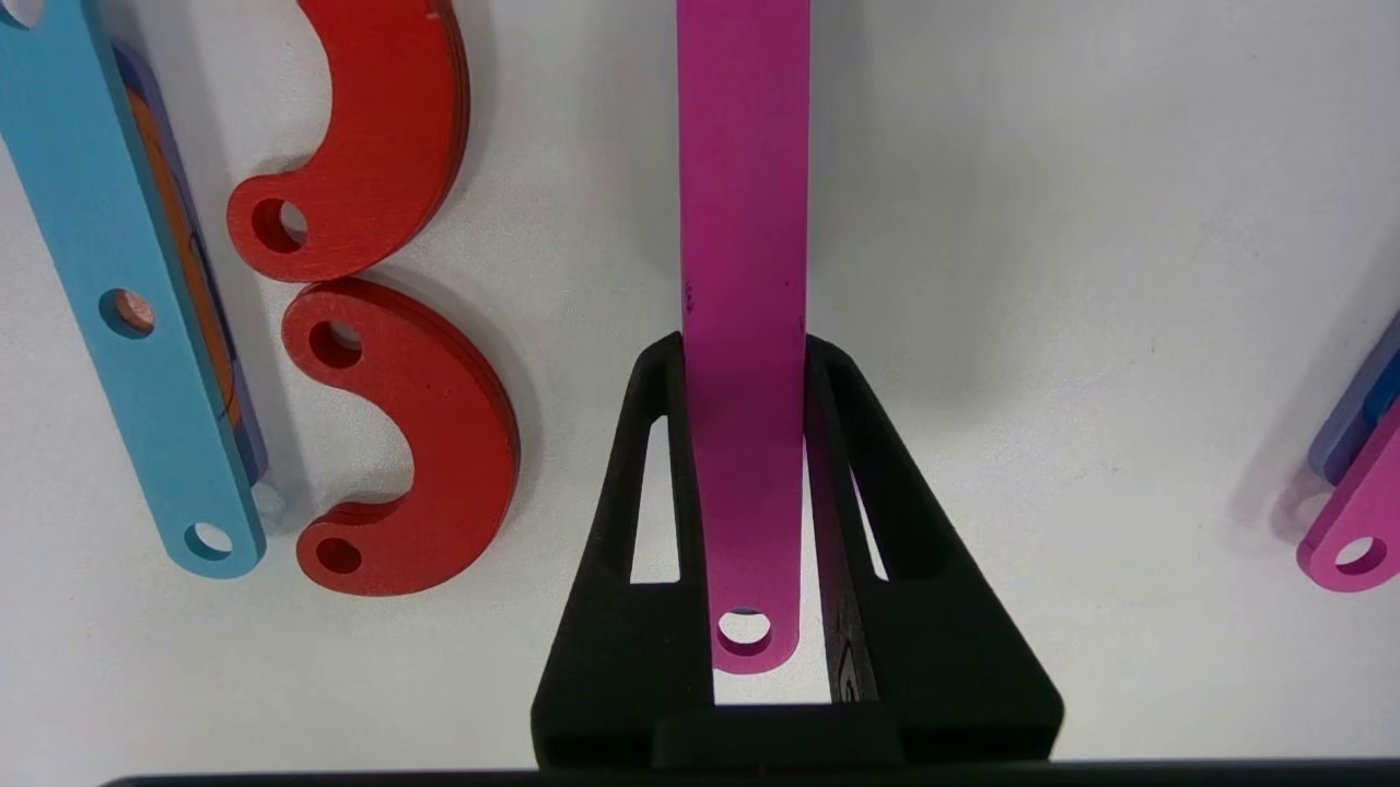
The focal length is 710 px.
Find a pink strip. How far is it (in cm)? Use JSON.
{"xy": [744, 329], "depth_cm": 11.0}
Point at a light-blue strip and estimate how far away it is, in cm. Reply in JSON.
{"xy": [143, 329], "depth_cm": 13.1}
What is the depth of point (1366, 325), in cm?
13.5
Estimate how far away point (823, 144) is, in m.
0.124
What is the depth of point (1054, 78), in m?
0.118
